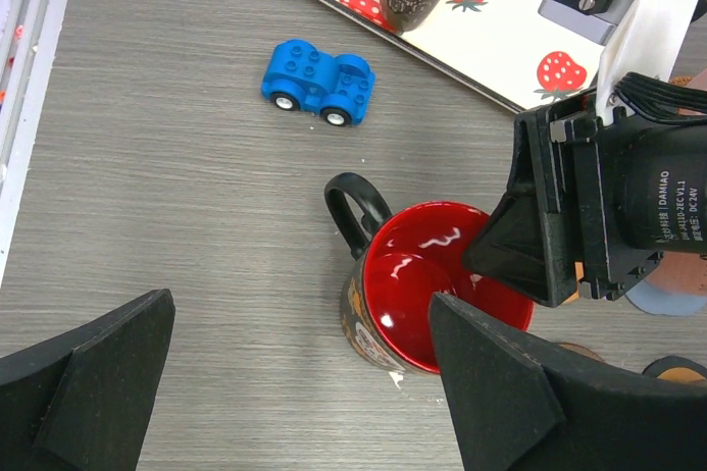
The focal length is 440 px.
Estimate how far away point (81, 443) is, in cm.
8.8
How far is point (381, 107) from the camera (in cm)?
41.3
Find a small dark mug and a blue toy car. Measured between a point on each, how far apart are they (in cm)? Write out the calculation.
Small dark mug: at (408, 245), depth ≈ 31.0 cm
Blue toy car: at (318, 84), depth ≈ 37.4 cm
Gap in the image plane ≈ 15.0 cm
Depth gap = 37.4 − 31.0 = 6.4 cm
Total distance = √(gap in the image plane² + depth gap²) = √(15.0² + 6.4²) = 16.3 cm
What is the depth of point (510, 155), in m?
0.408
